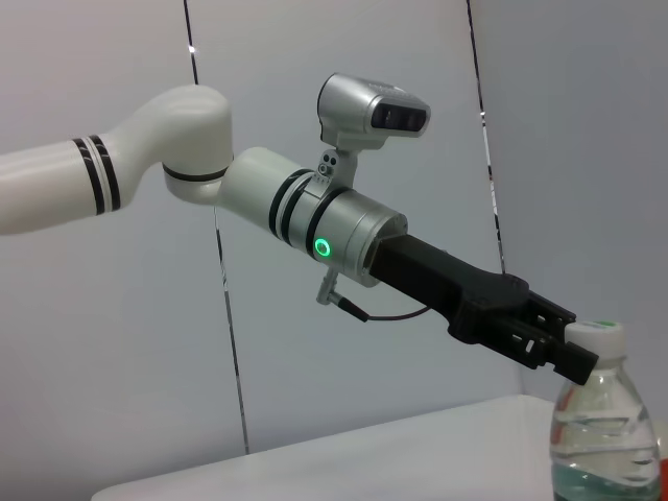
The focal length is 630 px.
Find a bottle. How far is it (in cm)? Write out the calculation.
Location: (605, 438)
Edge pixels: (553, 411), (647, 411)
Size in pixels = 647 − 553 = 94 px
True size ≈ 5.2 cm
Distance = focal length × true size / size in pixels = 630 × 5.2 / 94 = 34.9 cm
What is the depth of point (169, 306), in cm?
81.3
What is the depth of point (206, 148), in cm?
44.5
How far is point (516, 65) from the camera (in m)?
0.846
